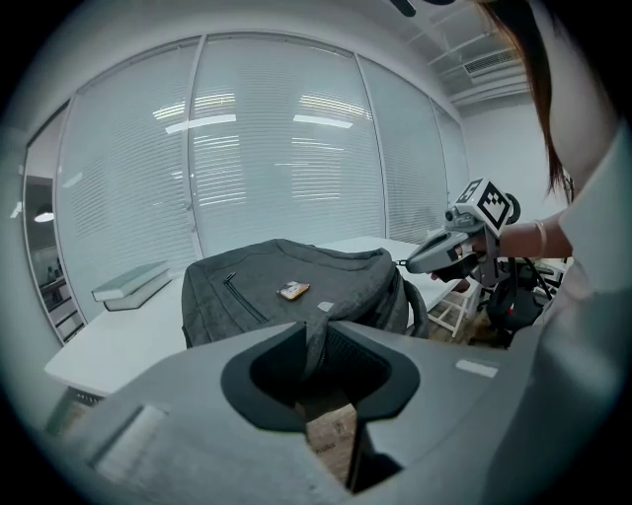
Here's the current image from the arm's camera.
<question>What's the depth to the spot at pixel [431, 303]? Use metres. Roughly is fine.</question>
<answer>0.22 metres</answer>
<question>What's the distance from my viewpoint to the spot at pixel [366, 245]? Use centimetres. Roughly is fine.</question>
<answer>68 centimetres</answer>
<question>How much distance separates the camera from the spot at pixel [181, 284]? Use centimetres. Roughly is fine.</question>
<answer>41 centimetres</answer>
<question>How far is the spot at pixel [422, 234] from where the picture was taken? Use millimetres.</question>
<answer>1176 millimetres</answer>
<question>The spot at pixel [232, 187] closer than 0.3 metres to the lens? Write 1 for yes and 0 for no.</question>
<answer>0</answer>
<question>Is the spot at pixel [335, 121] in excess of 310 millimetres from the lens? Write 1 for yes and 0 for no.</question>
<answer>1</answer>
